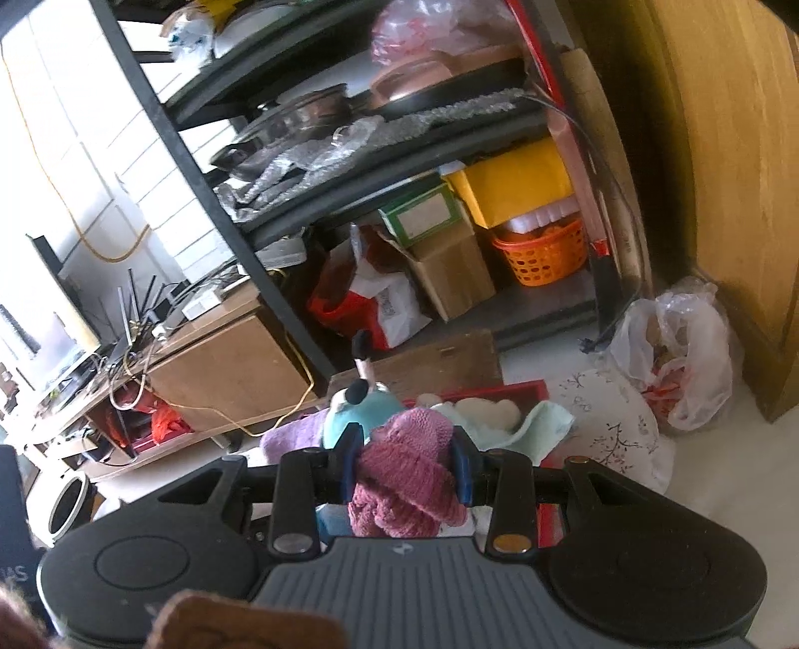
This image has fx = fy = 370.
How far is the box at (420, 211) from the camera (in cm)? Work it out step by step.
Real size ≈ 8.1 cm
Endpoints: (412, 196), (432, 234)
Size in the image = √((432 − 412)² + (234 − 196)²) = 43 px
Distance from the camera = focal length × real size ÷ size in the image = 370 × 8.1 ÷ 43 = 69.7 cm
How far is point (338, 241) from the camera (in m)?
0.893
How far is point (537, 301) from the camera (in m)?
0.695
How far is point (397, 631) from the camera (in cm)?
3.8
